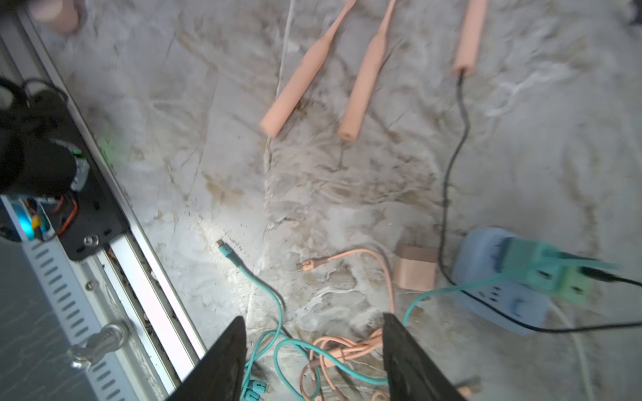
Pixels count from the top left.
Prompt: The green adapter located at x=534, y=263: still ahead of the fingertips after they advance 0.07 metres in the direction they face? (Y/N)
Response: Y.

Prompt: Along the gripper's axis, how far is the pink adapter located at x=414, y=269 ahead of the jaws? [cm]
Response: Roughly 13.4 centimetres.

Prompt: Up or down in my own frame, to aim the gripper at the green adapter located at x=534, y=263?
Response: Down.

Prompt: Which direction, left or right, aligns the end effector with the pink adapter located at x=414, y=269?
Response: Right.

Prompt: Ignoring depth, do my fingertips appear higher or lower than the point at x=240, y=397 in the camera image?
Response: Higher.

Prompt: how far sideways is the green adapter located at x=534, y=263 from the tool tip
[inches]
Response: Right 8.1 inches.

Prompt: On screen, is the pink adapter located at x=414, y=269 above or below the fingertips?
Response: Above.

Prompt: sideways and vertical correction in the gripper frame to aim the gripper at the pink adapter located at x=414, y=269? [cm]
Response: Right 11.0 centimetres, down 9.3 centimetres.

